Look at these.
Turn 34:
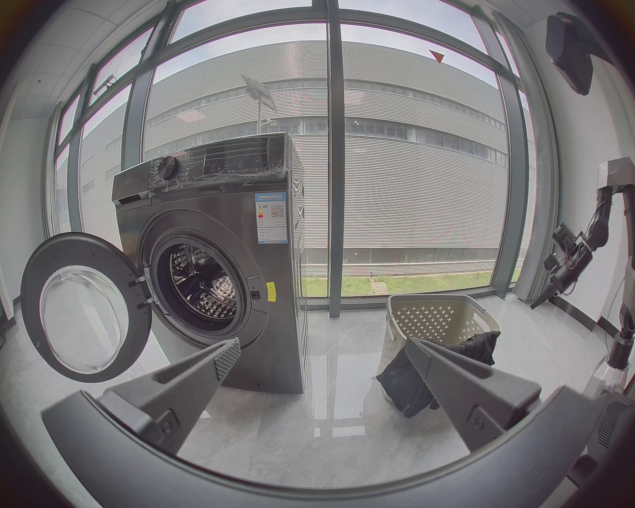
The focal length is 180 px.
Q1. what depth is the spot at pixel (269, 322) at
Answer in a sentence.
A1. Along the camera's viewing axis, the spot at pixel (269, 322) is 44.5cm out.

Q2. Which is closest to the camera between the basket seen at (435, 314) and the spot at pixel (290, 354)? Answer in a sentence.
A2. Comparing the basket seen at (435, 314) with the spot at pixel (290, 354), the nearer to the camera is the spot at pixel (290, 354).

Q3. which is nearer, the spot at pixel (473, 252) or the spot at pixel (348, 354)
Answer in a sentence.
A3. Weighing the spot at pixel (473, 252) against the spot at pixel (348, 354) for camera distance, the nearer is the spot at pixel (348, 354).

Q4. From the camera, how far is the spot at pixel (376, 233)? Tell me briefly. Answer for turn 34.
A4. The spot at pixel (376, 233) is at a depth of 104.3cm.

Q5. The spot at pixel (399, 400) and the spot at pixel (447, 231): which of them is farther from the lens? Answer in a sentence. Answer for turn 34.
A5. Comparing how far the spot at pixel (399, 400) and the spot at pixel (447, 231) are from the camera, the farther is the spot at pixel (447, 231).

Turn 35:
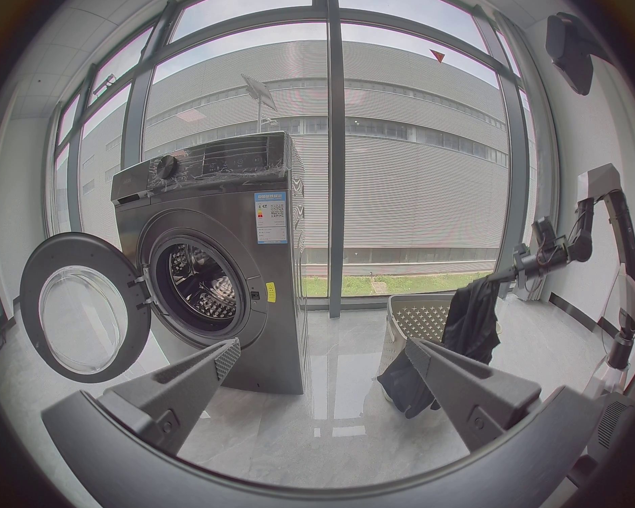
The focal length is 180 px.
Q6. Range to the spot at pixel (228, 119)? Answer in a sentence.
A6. The distance between the lens and the spot at pixel (228, 119) is 82.9cm.

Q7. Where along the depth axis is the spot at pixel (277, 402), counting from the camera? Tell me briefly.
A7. The depth of the spot at pixel (277, 402) is 53.2cm.

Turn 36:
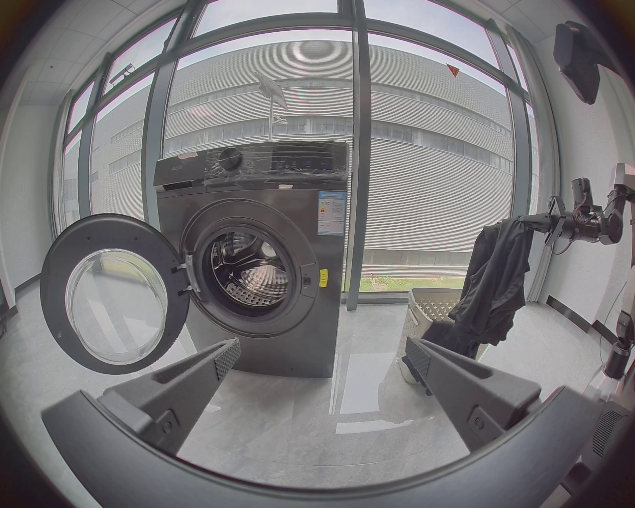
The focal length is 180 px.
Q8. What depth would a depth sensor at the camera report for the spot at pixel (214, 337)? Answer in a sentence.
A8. Seen from the camera, the spot at pixel (214, 337) lies at a depth of 57.2cm.

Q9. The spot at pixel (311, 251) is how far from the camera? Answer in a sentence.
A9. In this image, the depth of the spot at pixel (311, 251) is roughly 46.1cm.

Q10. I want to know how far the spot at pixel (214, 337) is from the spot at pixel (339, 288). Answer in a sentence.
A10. The actual distance between the spot at pixel (214, 337) and the spot at pixel (339, 288) is close to 51.3cm.

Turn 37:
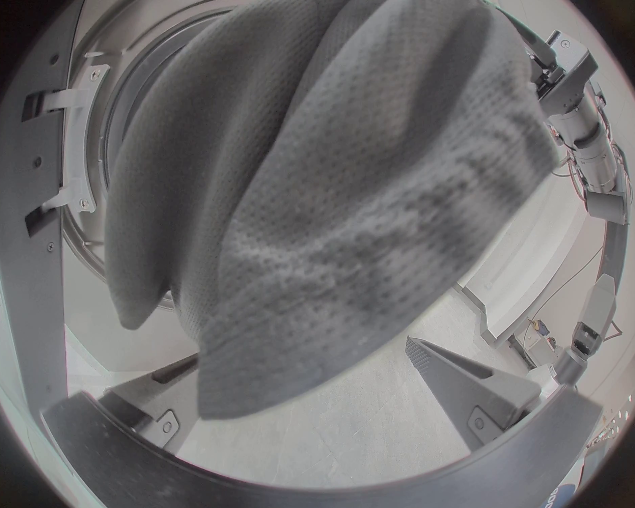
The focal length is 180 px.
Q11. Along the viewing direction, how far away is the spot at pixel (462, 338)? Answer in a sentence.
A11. From where the picture was taken, the spot at pixel (462, 338) is about 100.0cm away.

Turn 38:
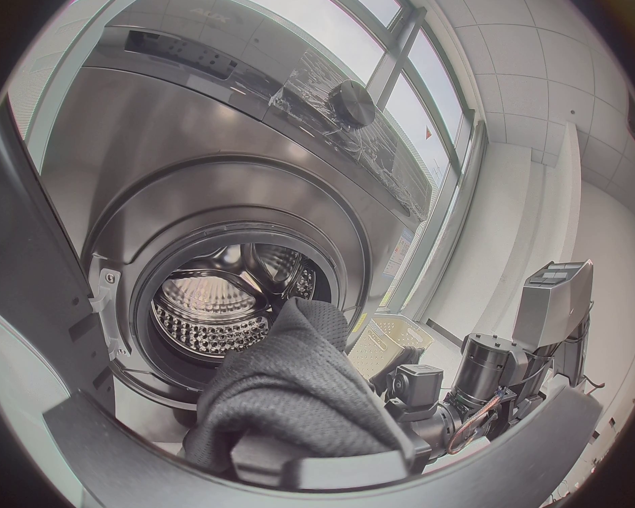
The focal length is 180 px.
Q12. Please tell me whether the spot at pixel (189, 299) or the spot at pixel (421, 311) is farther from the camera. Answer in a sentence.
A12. Checking the spot at pixel (189, 299) against the spot at pixel (421, 311), the farther from the camera turns out to be the spot at pixel (421, 311).

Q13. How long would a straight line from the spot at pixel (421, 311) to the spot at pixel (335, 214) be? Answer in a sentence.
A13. Going straight from the spot at pixel (421, 311) to the spot at pixel (335, 214) covers 222.6cm.

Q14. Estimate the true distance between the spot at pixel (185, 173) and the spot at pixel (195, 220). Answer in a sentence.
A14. The distance separating the spot at pixel (185, 173) and the spot at pixel (195, 220) is roughly 4.5cm.

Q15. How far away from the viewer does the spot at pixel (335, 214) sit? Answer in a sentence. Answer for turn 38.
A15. The estimated depth of the spot at pixel (335, 214) from the camera is 23.0cm.

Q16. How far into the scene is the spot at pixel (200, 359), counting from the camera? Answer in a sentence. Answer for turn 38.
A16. Along the camera's viewing axis, the spot at pixel (200, 359) is 26.5cm out.

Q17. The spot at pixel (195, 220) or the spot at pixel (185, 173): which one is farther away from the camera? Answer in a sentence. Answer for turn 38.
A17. Seen from the camera, of the spot at pixel (195, 220) and the spot at pixel (185, 173) the further one is the spot at pixel (195, 220).

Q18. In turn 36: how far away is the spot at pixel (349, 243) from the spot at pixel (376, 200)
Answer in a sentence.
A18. The direct distance between the spot at pixel (376, 200) and the spot at pixel (349, 243) works out to 32.4cm.

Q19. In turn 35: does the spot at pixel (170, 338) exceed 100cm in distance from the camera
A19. no

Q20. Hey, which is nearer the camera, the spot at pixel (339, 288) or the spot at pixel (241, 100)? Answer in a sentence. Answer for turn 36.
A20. Depth-wise, of the spot at pixel (339, 288) and the spot at pixel (241, 100), the nearer is the spot at pixel (339, 288).

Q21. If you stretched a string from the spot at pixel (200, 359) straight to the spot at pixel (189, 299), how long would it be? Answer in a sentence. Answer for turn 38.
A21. The 3D distance between the spot at pixel (200, 359) and the spot at pixel (189, 299) comes to 22.8cm.

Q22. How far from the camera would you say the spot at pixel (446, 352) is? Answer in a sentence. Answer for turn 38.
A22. The range from the camera to the spot at pixel (446, 352) is 141.3cm.

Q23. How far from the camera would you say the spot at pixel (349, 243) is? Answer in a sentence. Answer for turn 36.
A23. Looking through the camera, the spot at pixel (349, 243) is about 104.7cm away.

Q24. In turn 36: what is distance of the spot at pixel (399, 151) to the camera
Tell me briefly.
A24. The spot at pixel (399, 151) sits 94.1cm from the camera.

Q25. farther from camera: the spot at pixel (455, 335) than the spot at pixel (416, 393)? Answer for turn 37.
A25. yes

